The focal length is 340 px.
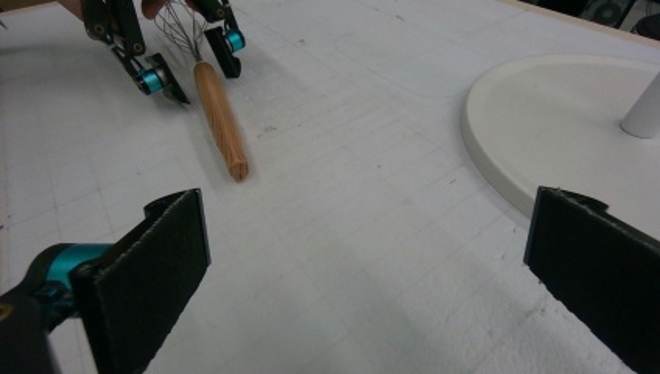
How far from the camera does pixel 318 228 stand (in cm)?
17.7

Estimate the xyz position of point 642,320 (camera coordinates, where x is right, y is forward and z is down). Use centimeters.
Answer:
(5.9, 6.4, 2.5)

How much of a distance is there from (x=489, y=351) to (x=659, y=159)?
154 mm

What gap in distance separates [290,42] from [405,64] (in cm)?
11.8

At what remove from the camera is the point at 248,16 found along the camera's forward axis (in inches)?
15.35

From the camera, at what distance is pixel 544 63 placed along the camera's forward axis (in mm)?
269

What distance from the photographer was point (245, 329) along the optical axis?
14.2 cm

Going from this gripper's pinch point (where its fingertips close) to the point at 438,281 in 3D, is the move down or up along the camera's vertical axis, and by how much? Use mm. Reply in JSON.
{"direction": "down", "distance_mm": 37}

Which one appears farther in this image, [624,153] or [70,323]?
[624,153]

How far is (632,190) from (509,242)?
7.1cm

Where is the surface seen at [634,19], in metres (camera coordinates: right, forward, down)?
(1.265, 1.401, -0.693)

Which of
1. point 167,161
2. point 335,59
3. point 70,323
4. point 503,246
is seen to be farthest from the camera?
point 335,59

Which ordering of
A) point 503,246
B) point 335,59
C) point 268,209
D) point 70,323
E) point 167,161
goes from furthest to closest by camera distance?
1. point 335,59
2. point 167,161
3. point 268,209
4. point 503,246
5. point 70,323

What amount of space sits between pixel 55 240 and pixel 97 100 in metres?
0.14

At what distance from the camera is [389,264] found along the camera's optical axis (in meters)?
0.16

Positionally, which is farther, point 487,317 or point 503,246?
point 503,246

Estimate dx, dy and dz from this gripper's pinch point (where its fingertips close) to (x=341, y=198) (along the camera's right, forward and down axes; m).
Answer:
(-0.002, 0.078, 0.000)

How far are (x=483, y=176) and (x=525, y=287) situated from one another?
71 mm

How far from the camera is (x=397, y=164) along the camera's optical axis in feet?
0.69

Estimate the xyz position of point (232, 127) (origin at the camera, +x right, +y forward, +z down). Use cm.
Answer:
(-6.2, 21.6, -3.8)

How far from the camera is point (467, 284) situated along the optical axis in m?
0.15

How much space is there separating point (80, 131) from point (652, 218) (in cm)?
34.8

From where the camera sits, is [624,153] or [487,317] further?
[624,153]

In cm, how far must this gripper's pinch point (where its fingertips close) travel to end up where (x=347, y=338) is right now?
6.1

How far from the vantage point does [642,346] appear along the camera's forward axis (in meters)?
0.06

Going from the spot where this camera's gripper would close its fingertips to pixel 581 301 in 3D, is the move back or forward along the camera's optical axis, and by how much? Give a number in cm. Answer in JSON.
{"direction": "back", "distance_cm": 3.7}

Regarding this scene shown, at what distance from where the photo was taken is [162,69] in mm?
235
